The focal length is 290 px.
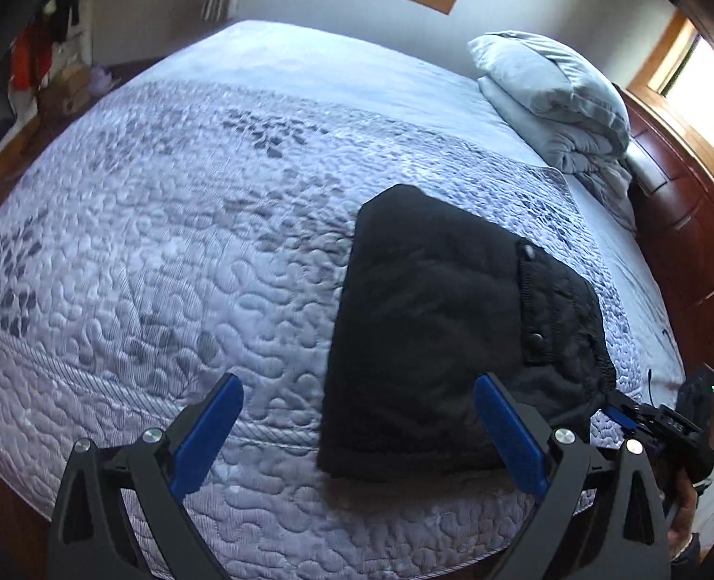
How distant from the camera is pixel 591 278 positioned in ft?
1.61

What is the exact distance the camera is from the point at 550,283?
0.831 ft

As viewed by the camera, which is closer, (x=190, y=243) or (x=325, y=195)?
(x=190, y=243)

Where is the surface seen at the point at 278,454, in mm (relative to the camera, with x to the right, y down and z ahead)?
(-63, 131, 198)

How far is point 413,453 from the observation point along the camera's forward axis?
0.17m

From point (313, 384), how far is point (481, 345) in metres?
0.14

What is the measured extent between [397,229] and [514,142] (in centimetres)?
91.8

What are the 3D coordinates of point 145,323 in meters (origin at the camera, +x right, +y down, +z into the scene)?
(-0.188, 0.029, 0.205)

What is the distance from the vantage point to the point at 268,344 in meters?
0.24

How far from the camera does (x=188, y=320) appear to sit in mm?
220

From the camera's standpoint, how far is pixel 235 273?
260 millimetres

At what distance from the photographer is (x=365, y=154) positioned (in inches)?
18.17

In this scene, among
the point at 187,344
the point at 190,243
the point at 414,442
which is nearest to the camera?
the point at 414,442

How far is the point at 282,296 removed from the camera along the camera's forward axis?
0.869ft

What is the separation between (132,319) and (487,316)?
1.020ft

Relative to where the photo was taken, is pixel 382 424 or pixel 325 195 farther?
pixel 325 195

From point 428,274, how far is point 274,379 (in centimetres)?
15.1

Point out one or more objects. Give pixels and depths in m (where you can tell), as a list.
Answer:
- dark wooden headboard [676, 205]
- quilted bed [168, 270]: 0.238 m
- folded grey duvet [559, 97]: 0.666 m
